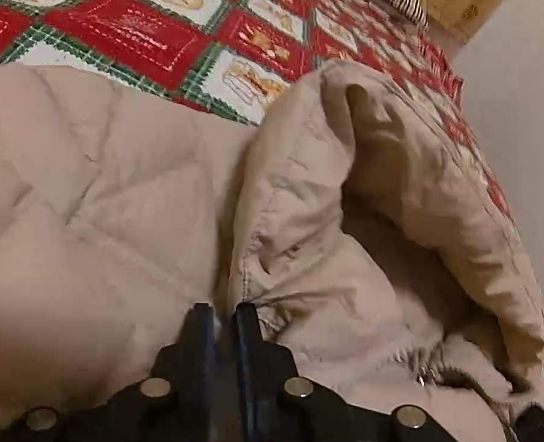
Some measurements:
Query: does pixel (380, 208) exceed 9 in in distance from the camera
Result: no
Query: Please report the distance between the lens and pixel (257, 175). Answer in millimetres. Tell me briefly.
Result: The distance between the lens and pixel (257, 175) is 123 mm.
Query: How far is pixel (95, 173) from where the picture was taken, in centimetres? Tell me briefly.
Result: Pixel (95, 173) lies at roughly 10.4 cm from the camera.
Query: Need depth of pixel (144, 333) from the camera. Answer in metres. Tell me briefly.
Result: Relative to the camera, pixel (144, 333) sits at a depth of 0.093 m.
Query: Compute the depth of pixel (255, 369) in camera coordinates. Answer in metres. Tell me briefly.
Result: Relative to the camera, pixel (255, 369) sits at a depth of 0.084 m.
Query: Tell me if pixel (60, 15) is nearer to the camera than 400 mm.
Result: yes
